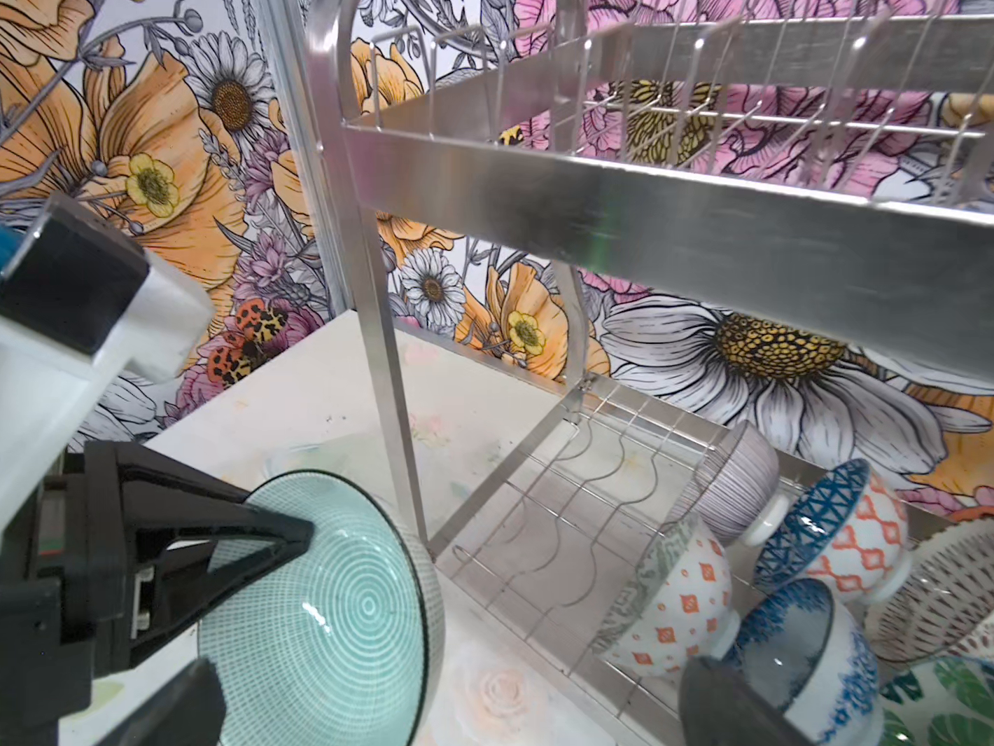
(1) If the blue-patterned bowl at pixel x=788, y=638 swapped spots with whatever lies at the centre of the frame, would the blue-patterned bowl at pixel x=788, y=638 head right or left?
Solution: left
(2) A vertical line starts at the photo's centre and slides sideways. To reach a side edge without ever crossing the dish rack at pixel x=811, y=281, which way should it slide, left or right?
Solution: left
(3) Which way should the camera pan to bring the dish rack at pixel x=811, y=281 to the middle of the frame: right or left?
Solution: right
